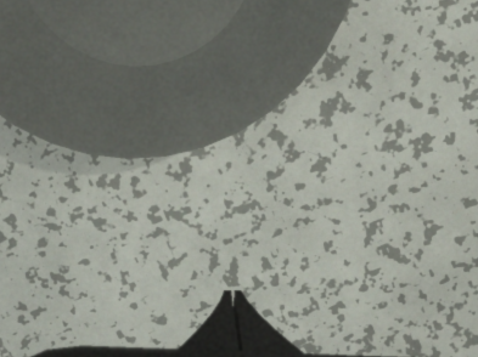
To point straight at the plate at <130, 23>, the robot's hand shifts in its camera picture up.
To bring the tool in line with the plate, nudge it left.
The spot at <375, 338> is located 6 inches from the end effector's fingertips.
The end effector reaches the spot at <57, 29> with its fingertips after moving 4 inches left, 4 inches up and 3 inches forward.
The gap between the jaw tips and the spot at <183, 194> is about 4 inches.
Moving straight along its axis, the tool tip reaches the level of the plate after 3 inches.
